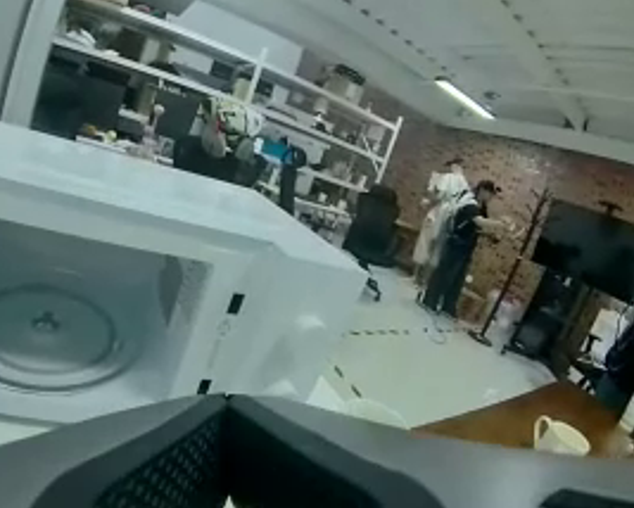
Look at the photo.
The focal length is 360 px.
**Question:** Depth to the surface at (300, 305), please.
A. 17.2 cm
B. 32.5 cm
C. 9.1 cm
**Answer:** B

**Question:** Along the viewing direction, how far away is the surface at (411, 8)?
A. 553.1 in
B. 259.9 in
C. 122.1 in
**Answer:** C

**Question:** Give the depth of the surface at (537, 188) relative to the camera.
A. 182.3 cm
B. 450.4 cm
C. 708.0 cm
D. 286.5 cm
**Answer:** B

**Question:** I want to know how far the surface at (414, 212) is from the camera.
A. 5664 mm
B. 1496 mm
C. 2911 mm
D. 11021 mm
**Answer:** A

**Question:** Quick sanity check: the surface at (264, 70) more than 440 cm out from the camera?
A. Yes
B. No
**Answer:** B

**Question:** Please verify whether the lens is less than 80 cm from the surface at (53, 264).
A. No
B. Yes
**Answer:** B

